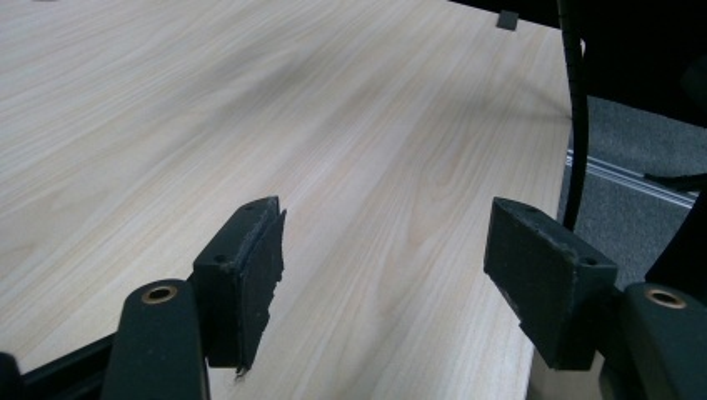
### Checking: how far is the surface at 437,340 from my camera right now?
about 16.3 cm

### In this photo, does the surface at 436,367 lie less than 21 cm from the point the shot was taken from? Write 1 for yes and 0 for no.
1

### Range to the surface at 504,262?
about 9.5 cm

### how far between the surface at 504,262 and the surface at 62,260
about 20.0 cm

